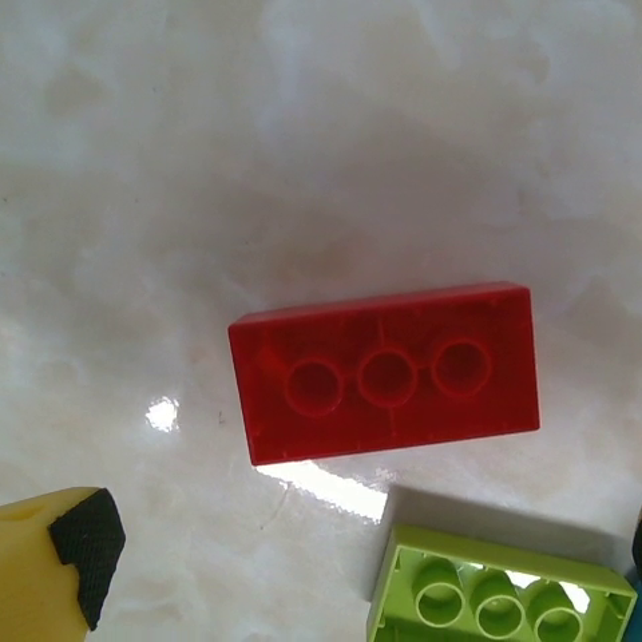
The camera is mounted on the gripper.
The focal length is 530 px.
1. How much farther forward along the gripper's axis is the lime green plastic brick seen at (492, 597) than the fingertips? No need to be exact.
20 millimetres forward.
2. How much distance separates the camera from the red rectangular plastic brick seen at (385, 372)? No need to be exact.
Approximately 116 millimetres.
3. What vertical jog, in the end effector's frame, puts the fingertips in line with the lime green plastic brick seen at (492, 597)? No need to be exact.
A correction of 48 millimetres down.
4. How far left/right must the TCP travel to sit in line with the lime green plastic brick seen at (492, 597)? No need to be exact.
Looks like 30 millimetres right.
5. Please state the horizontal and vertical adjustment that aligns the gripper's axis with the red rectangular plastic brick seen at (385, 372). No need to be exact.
Move the gripper 2 millimetres right and 12 millimetres up.
